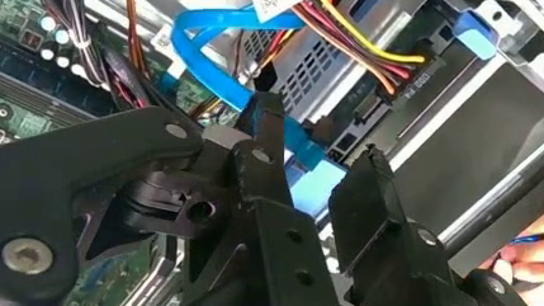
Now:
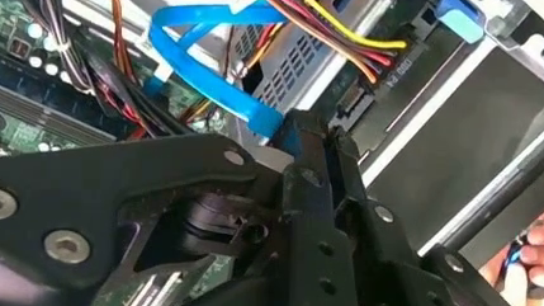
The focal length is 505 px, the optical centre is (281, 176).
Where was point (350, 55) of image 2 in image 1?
[370, 66]
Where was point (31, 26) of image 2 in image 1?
[44, 18]
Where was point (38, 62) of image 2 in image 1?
[50, 55]
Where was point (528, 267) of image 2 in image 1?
[511, 263]
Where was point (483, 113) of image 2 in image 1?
[485, 120]
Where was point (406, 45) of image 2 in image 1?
[424, 59]
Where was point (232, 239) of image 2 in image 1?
moved
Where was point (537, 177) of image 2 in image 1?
[536, 184]
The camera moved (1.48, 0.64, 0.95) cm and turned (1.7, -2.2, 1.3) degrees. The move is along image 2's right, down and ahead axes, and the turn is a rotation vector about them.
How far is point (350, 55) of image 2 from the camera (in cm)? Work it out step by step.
Same point in image 1: (370, 66)
Lens distortion: small
Corrected for the turn = (370, 66) rotated by (-1.7, 2.2, -1.3) degrees = (387, 79)
Parallax in x = 387 - 350 = 37 px
Pixels from centre = 387 - 281 = 106 px
Depth = (focal length * move right - pixels from centre * move ahead) / parallax = (505 * 1.48 - 106 * 0.95) / 37 = (747.4 - 100.7) / 37 = 646.7 / 37 = 17.5 cm
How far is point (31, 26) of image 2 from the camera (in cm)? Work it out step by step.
Same point in image 1: (44, 18)
Lens distortion: small
Corrected for the turn = (44, 18) rotated by (-1.7, 2.2, -1.3) degrees = (66, 42)
Parallax in x = 66 - 31 = 35 px
Pixels from centre = 66 - 281 = -215 px
Depth = (focal length * move right - pixels from centre * move ahead) / parallax = (505 * 1.48 - (-215) * 0.95) / 35 = (747.4 - (-204.25)) / 35 = 951.65 / 35 = 27.2 cm
